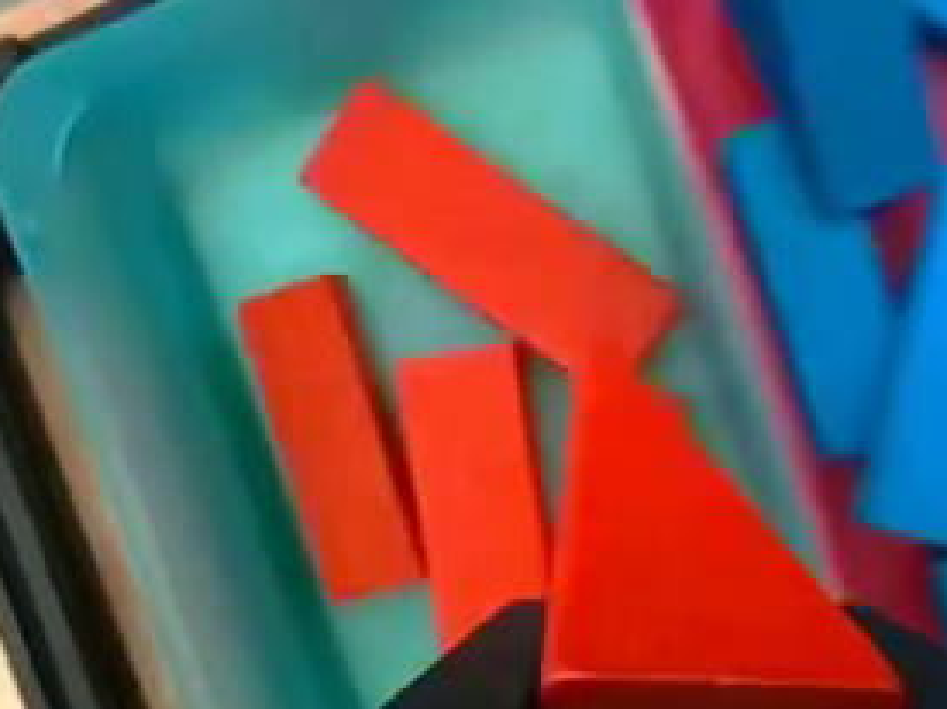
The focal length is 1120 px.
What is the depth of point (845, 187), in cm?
23.6
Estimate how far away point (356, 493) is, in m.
0.268
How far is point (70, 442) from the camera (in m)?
0.292
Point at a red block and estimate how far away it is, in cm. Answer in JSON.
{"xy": [301, 318], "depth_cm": 26.7}
